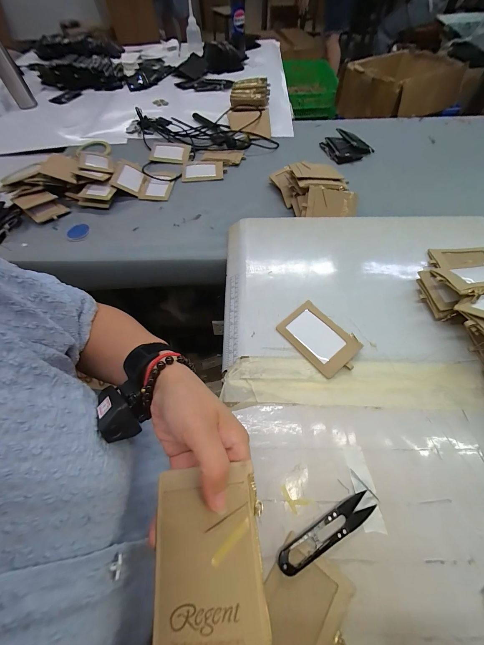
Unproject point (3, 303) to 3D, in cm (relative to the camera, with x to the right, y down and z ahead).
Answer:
(-19.4, -1.5, 20.5)

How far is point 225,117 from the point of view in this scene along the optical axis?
2.533 feet

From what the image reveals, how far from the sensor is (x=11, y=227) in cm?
55.5

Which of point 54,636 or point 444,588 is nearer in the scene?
point 54,636

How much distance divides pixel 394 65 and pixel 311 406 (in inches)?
71.78

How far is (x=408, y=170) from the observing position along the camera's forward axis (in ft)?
2.42

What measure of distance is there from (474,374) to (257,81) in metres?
1.04

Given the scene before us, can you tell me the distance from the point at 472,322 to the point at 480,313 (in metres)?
0.01

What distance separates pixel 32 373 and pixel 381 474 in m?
0.38

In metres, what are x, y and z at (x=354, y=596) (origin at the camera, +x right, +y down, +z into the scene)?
(0.112, 0.274, 0.250)

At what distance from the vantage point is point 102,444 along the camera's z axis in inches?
8.77

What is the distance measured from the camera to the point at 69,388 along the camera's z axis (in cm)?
23.2

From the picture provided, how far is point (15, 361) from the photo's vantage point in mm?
195

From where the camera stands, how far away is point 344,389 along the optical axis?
0.35m

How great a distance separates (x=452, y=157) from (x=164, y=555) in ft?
3.63

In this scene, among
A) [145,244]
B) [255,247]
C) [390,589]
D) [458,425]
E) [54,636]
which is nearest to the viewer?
[54,636]

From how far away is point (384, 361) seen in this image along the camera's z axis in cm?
37.1

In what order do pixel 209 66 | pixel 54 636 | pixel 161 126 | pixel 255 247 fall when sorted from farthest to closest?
pixel 209 66 → pixel 161 126 → pixel 255 247 → pixel 54 636

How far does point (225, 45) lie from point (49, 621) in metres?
1.56

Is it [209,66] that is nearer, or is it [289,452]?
[289,452]

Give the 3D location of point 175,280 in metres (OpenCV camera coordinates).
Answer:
(-0.153, -0.095, 0.573)

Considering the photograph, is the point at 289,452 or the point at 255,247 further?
the point at 255,247

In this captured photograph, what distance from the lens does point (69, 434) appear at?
0.20 m
